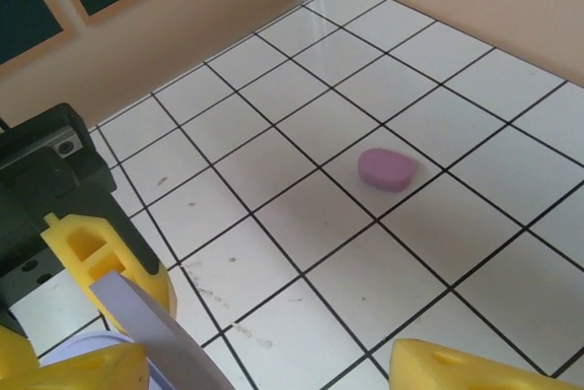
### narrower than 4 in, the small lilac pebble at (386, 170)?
yes

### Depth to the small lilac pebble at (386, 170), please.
approximately 43.4 cm

